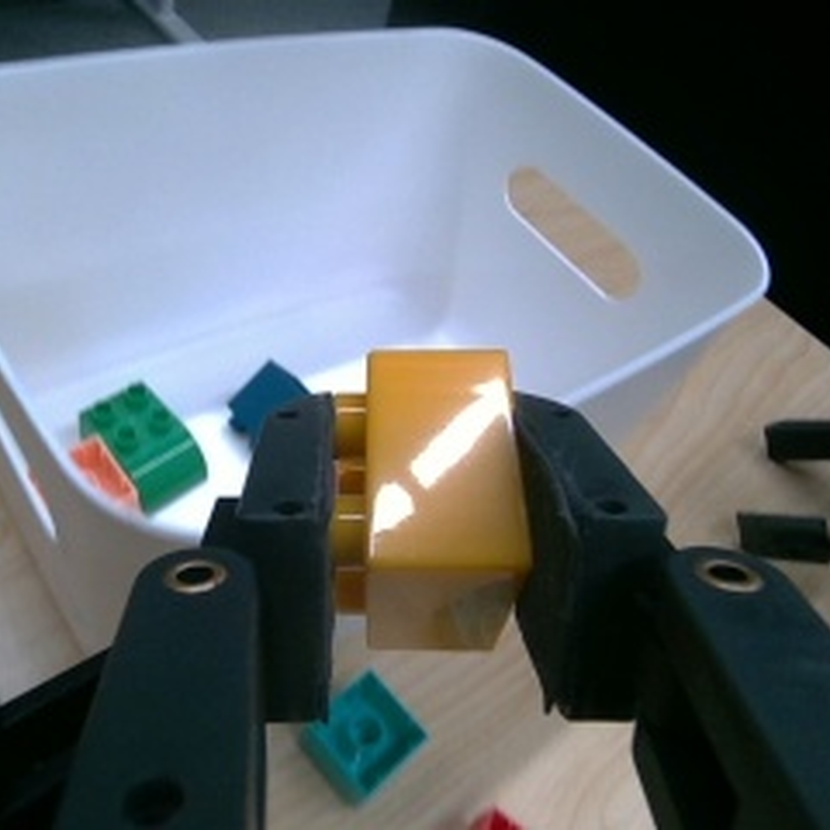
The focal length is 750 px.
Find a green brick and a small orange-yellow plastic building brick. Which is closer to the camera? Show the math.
Green brick: at (146, 437), depth ~ 30.2 cm
Small orange-yellow plastic building brick: at (430, 534), depth ~ 9.1 cm
Depths: 9.1 < 30.2
Closer to the camera: small orange-yellow plastic building brick
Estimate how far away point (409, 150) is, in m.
0.360
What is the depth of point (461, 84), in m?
0.342
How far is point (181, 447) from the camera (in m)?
0.303
